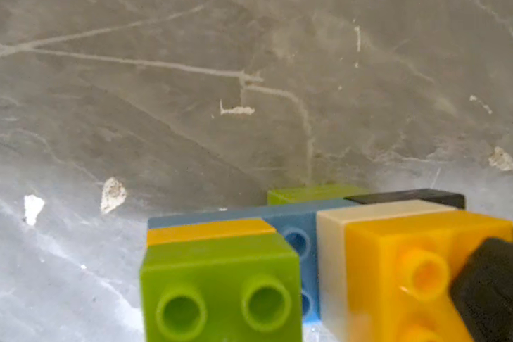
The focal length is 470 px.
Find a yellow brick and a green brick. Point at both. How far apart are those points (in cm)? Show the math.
Yellow brick: pixel (410, 340), depth ≈ 9.9 cm
Green brick: pixel (218, 288), depth ≈ 9.3 cm
Gap in the image plane ≈ 4.2 cm
Depth gap = 9.9 - 9.3 = 0.6 cm
Straight-line distance = √(gap in the image plane² + depth gap²) = √(4.2² + 0.6²) = 4.2 cm
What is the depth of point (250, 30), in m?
0.181
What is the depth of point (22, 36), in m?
0.169
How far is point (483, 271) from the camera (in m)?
0.093
